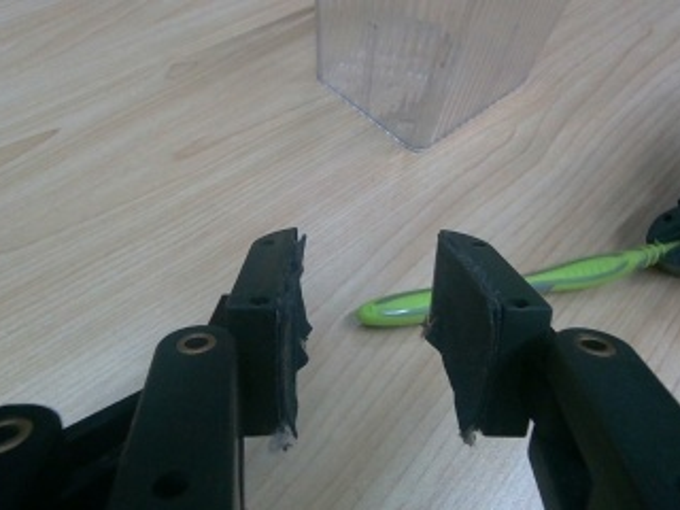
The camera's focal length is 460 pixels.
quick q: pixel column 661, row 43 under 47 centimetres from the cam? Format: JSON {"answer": true}
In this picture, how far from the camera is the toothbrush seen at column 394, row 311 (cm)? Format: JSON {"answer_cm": 17.5}
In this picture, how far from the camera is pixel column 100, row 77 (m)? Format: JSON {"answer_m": 0.248}
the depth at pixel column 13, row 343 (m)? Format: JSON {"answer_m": 0.165}
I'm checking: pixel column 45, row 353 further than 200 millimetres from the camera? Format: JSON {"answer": false}
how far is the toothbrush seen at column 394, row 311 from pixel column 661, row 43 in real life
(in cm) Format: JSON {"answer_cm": 28.1}
